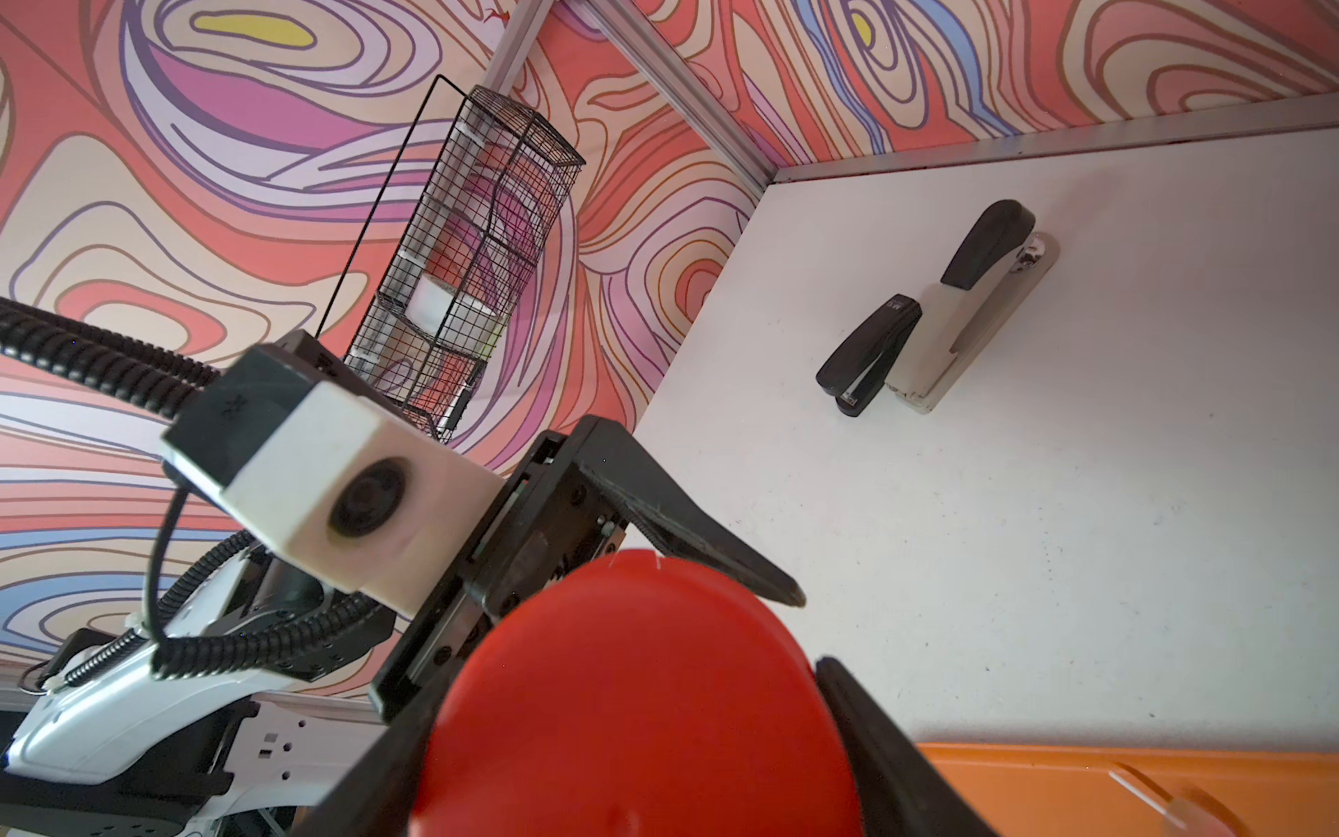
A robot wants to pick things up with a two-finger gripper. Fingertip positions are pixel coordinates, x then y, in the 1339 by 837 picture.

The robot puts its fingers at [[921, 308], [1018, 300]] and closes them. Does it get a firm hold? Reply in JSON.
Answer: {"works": true}

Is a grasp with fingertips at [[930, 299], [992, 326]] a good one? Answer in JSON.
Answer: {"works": true}

